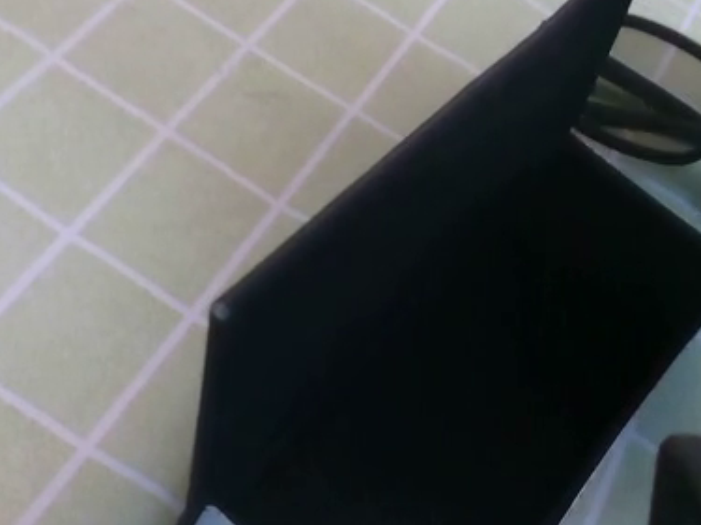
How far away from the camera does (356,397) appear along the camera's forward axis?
286 mm

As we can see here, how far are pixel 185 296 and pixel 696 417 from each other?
6.01 inches

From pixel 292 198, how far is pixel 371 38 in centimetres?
7.6

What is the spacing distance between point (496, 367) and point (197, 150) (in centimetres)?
10.5

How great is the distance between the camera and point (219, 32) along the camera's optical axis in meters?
0.353

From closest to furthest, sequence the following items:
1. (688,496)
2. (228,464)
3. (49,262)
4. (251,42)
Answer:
1. (688,496)
2. (228,464)
3. (49,262)
4. (251,42)

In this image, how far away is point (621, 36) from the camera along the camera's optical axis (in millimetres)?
421

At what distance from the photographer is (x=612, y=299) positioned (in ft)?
1.071

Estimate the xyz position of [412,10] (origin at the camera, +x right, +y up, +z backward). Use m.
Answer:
(0.021, 0.086, -0.387)

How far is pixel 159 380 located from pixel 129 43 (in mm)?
113

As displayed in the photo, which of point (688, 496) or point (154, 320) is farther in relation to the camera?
point (154, 320)

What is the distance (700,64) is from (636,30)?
2.7cm

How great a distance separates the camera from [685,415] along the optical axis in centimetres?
33.1

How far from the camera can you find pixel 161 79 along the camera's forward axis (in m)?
0.335

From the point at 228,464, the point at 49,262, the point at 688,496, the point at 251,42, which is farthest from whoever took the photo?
the point at 251,42

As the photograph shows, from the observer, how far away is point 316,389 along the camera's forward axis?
0.263 meters

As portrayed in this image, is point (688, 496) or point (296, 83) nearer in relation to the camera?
point (688, 496)

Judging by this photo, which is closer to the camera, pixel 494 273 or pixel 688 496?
pixel 688 496

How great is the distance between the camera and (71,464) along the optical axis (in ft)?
0.859

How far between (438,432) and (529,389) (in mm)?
31

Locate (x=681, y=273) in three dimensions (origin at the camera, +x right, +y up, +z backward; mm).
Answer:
(97, -3, -337)

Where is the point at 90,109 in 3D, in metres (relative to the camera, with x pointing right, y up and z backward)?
(-0.074, 0.044, -0.320)

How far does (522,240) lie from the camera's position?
326mm
